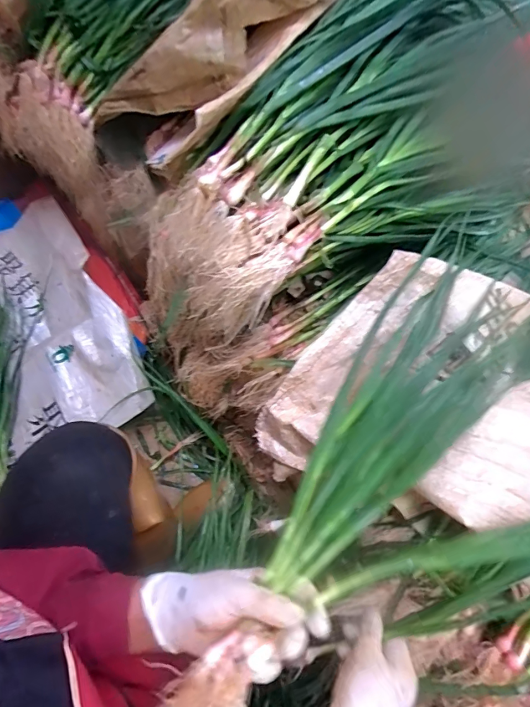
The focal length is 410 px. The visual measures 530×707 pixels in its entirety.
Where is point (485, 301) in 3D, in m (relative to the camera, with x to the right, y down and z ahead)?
(0.294, -0.068, 0.553)

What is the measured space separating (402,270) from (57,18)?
63.1 cm

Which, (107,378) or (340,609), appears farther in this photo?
(107,378)

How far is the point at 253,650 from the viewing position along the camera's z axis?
0.953ft

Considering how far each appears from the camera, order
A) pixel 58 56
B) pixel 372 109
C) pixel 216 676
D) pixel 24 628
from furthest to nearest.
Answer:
pixel 58 56, pixel 372 109, pixel 216 676, pixel 24 628

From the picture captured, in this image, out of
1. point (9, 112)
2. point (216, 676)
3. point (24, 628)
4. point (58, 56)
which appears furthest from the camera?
point (9, 112)

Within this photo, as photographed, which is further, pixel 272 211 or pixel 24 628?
pixel 272 211

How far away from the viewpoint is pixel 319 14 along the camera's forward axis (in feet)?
1.95

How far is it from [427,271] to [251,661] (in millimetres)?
490

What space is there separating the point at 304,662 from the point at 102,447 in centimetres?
35.6

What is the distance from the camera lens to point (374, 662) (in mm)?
385

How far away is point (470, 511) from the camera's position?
16.88 inches

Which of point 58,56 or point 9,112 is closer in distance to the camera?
point 58,56

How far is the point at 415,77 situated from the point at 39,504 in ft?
2.13

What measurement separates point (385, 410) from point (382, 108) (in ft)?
1.24

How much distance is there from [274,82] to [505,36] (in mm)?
326

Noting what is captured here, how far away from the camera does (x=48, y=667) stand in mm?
239

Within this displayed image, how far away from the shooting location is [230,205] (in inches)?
19.48

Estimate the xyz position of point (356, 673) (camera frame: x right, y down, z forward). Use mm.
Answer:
(89, 310, 380)

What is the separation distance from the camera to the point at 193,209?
1.654ft

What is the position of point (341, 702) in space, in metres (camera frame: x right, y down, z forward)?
(0.071, 0.325, 0.363)

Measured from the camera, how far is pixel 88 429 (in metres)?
0.40

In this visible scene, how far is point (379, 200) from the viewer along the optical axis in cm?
51.4
